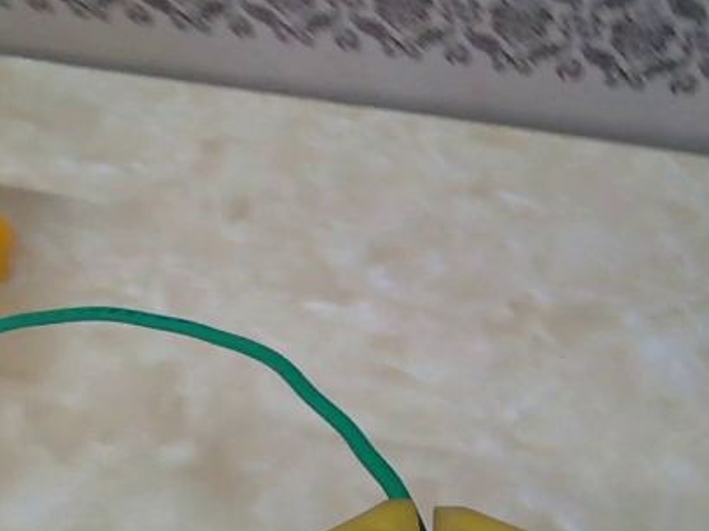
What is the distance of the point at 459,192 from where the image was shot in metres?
0.371

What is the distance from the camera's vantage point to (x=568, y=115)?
38.2cm

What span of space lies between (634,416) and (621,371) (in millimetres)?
22

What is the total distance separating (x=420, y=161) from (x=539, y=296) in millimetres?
103

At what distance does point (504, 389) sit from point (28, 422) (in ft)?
0.720

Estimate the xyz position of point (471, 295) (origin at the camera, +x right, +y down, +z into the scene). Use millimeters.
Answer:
(59, 15, 340)

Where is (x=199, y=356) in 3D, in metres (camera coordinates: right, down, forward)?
(-0.073, 0.044, 0.335)

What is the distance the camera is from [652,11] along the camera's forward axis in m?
0.314

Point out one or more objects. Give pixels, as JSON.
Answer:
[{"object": "green cable", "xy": [208, 336]}]

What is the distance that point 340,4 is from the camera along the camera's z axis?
0.356 metres

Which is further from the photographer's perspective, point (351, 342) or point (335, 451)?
point (351, 342)

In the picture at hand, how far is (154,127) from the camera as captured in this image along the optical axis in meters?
0.408

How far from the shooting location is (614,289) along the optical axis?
0.336 m

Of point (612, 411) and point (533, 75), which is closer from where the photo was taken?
point (612, 411)

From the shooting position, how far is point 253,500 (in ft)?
0.983

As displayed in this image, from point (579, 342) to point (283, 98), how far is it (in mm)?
221

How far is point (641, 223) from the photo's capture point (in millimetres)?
353

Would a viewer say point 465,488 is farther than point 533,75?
No
